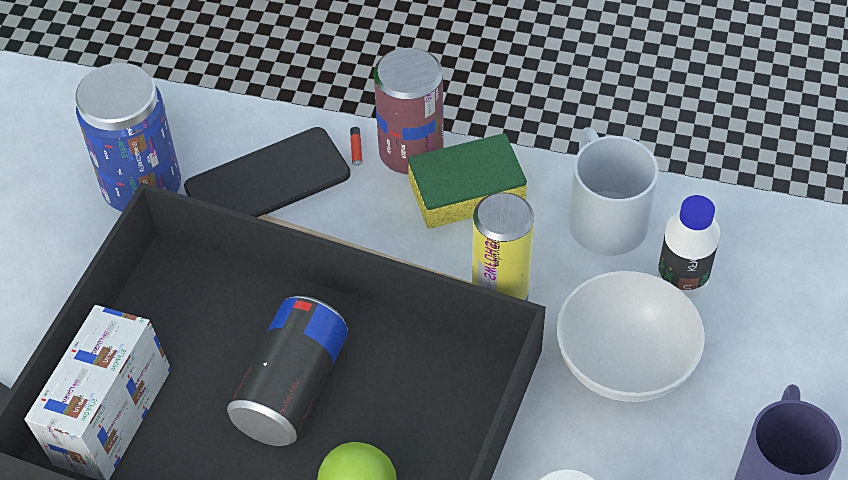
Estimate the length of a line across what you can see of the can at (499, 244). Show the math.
True size ~ 5.1 cm
Edge pixels: (473, 243), (531, 247)
Size in pixels = sqrt((531 - 473)**2 + (247 - 243)**2) = 58 px
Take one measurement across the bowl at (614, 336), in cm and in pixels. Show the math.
True size ~ 13.0 cm
Edge pixels: (557, 336), (704, 336)
Size in pixels = 704 - 557 = 147 px
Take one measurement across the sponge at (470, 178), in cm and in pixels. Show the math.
True size ~ 10.7 cm
Edge pixels: (414, 193), (520, 166)
Size in pixels = sqrt((520 - 414)**2 + (193 - 166)**2) = 109 px
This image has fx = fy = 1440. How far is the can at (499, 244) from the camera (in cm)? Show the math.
Distance from the camera = focal length * true size / size in pixels = 1440 * 5.1 / 58 = 126.6 cm
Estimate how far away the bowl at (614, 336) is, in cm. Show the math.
Distance from the camera = focal length * true size / size in pixels = 1440 * 13.0 / 147 = 127.3 cm
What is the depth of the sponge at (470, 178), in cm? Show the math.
Distance from the camera = focal length * true size / size in pixels = 1440 * 10.7 / 109 = 141.4 cm
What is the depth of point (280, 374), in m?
1.237
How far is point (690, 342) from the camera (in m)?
1.296
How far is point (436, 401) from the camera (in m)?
1.294
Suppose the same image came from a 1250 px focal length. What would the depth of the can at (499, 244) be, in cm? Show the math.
Distance from the camera = focal length * true size / size in pixels = 1250 * 5.1 / 58 = 109.9 cm
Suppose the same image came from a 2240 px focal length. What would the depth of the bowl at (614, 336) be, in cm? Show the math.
Distance from the camera = focal length * true size / size in pixels = 2240 * 13.0 / 147 = 198.1 cm
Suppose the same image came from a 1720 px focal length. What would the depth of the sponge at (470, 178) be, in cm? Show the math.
Distance from the camera = focal length * true size / size in pixels = 1720 * 10.7 / 109 = 168.8 cm
